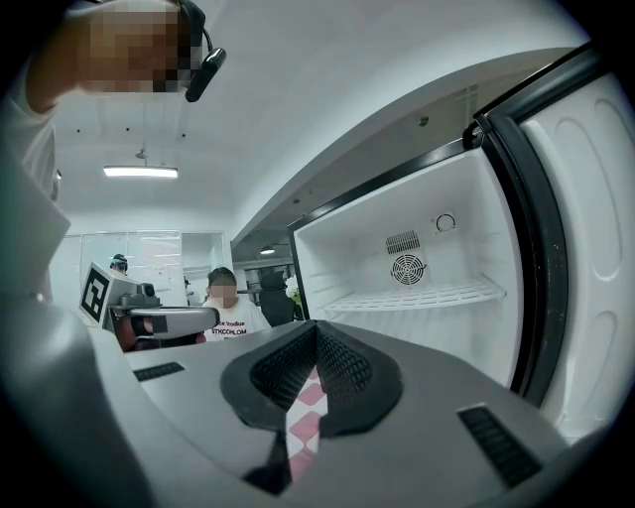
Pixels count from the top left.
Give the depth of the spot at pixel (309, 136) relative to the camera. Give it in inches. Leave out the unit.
54.7
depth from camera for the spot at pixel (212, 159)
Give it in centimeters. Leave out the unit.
253.0
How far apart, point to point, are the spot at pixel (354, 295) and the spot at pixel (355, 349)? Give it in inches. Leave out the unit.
15.6
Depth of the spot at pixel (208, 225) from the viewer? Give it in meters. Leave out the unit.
2.892
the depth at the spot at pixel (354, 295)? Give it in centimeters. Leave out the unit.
44.3
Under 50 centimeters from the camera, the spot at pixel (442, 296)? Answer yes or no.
yes
